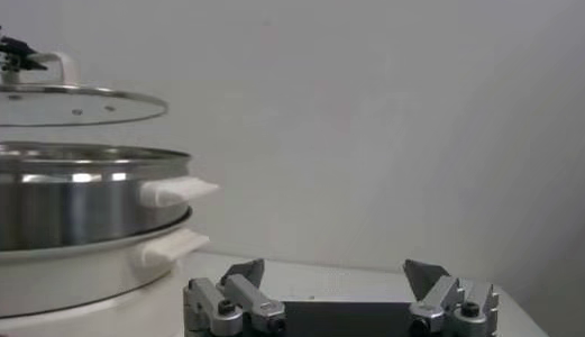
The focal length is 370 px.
- the spot at (463, 139) vs the spot at (437, 322) nearer: The spot at (437, 322).
- the spot at (437, 322) to the spot at (409, 72) straight line: 58.3 cm.
- depth at the spot at (207, 155): 73.7 cm.
- estimated 3D distance, the spot at (363, 254) to the spot at (207, 155): 35.5 cm.
- viewer distance to the spot at (363, 254): 69.1 cm.
- viewer distance to the spot at (409, 72): 65.5 cm.
- the spot at (487, 234) distance to camera: 64.9 cm.
- the spot at (302, 136) depth value: 69.8 cm.
